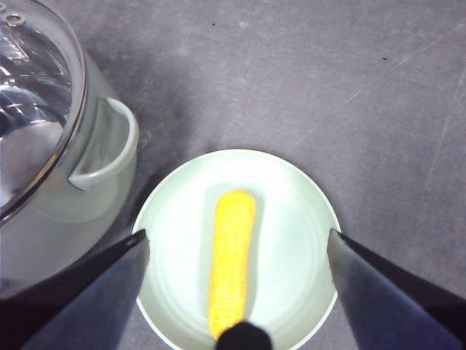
How far should you strafe to line up with the plate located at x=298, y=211 (mm)? Format: JSON Count right as positive.
=> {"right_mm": 63}
Suppose you drive the end effector forward by 100 mm. Would you still come up short of the corn? Format: JSON
=> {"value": true}
Along the line the hand is pointing, how far ahead of the fingertips does the plate lie (mm)? Format: JSON
=> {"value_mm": 188}
sideways offset the corn vs gripper
Use mm. Format: JSON Count right as positive.
=> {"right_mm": -6}
